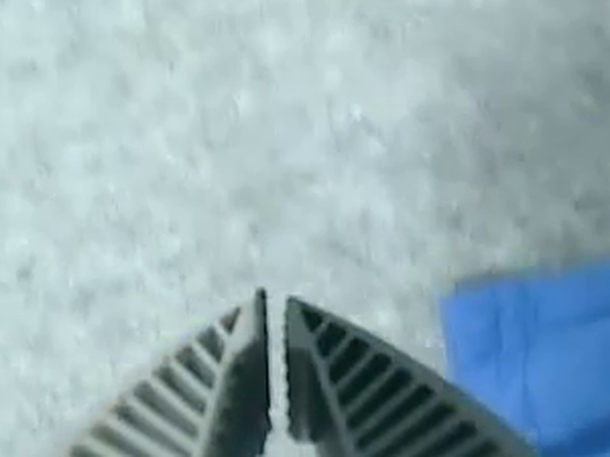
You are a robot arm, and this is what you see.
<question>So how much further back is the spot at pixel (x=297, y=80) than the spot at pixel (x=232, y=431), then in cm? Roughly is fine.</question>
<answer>15</answer>
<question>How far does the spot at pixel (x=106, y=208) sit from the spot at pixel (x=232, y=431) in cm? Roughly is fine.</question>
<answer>17</answer>
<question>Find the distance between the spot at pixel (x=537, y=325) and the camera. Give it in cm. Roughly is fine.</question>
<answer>22</answer>
